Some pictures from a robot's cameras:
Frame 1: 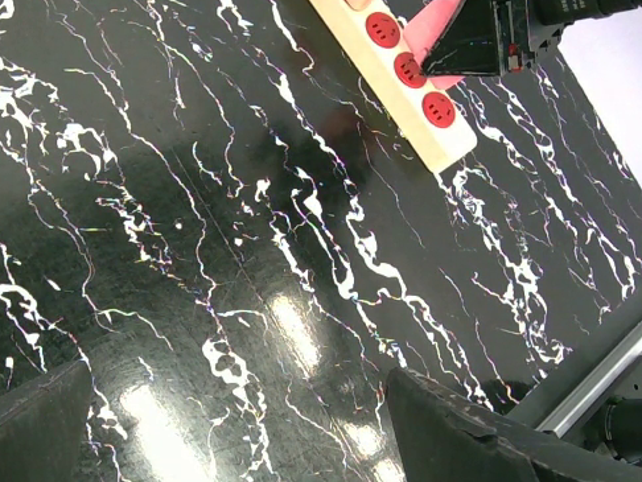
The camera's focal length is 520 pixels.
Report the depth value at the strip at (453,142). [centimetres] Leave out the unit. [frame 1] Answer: 47.6
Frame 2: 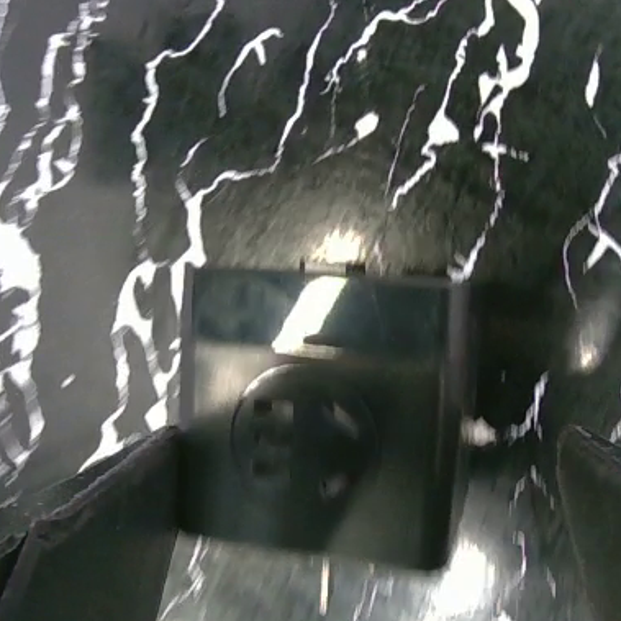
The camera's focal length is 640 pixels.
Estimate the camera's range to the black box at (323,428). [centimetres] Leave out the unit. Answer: 12.5
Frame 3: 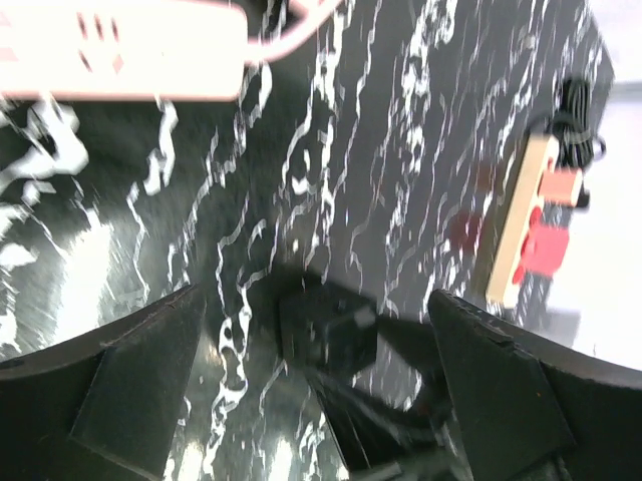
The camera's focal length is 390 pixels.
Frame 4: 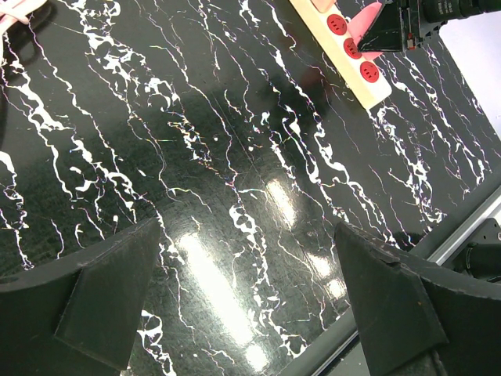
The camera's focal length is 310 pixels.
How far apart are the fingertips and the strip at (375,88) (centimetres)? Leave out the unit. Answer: 42.1
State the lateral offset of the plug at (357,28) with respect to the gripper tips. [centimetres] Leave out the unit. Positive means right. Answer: 15.3
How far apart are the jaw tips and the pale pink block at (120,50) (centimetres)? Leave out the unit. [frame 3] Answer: 14.5
